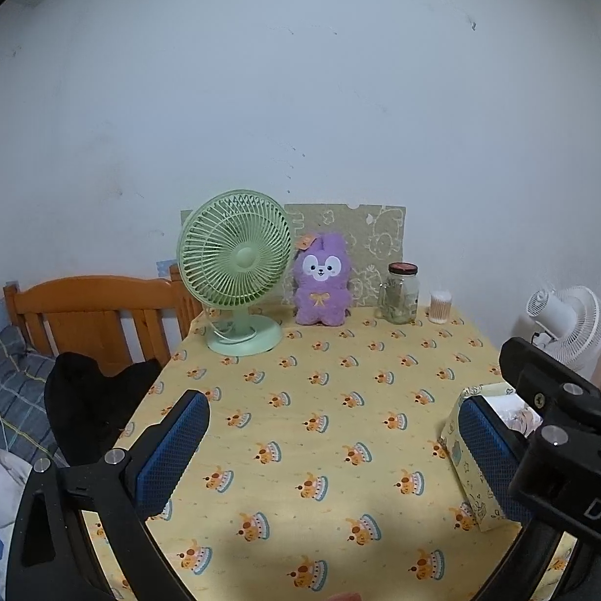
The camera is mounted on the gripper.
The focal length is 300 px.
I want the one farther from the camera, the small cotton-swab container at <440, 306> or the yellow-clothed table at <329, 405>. the small cotton-swab container
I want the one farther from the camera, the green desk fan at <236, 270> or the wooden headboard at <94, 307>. the wooden headboard
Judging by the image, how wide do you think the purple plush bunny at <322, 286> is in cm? about 12.7 cm
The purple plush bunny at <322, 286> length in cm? about 22.2 cm
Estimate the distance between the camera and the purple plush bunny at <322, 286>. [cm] about 69.2 cm
